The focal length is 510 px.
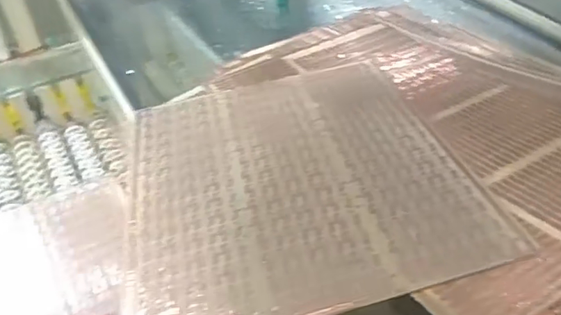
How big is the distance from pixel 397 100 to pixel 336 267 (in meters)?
0.266

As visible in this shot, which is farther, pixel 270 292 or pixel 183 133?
pixel 183 133

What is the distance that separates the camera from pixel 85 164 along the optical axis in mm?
900

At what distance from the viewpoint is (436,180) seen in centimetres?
48.1

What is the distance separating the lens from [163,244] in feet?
1.539

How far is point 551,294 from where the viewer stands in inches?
14.15

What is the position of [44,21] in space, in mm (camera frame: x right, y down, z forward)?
(-466, -267, 1044)

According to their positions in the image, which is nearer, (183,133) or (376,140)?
(376,140)

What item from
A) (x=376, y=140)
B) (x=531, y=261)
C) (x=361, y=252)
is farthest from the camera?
(x=376, y=140)

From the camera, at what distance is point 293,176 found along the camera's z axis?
0.521 m

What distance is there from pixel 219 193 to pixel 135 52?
64.1 cm

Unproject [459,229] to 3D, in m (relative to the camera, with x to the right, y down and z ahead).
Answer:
(0.151, 0.061, 0.424)

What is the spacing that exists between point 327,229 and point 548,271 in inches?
7.08

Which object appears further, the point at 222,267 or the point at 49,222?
the point at 49,222

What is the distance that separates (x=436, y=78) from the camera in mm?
661

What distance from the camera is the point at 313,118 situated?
60.5cm

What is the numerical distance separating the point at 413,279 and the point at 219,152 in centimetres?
27.4

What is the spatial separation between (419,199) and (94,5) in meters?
0.796

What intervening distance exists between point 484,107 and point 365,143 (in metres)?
0.148

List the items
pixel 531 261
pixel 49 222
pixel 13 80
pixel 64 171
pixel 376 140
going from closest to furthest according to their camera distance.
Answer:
1. pixel 531 261
2. pixel 376 140
3. pixel 49 222
4. pixel 64 171
5. pixel 13 80

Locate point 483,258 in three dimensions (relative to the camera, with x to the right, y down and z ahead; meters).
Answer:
(0.160, 0.080, 0.395)

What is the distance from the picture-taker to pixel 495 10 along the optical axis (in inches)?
33.63

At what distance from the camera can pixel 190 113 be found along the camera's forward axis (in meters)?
0.657
